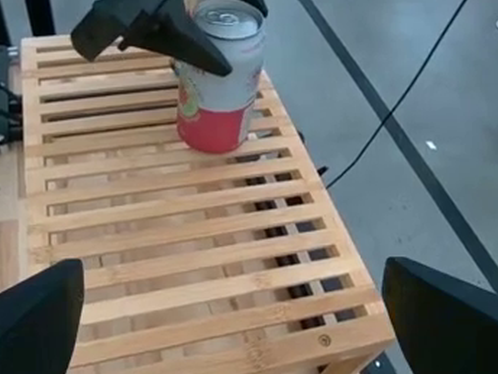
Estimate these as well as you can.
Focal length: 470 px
In the direction the gripper is pointing, how far off is the pink-and-white can near <222, 103>? A rough figure will do. Spell it out.
Twenty-eight centimetres
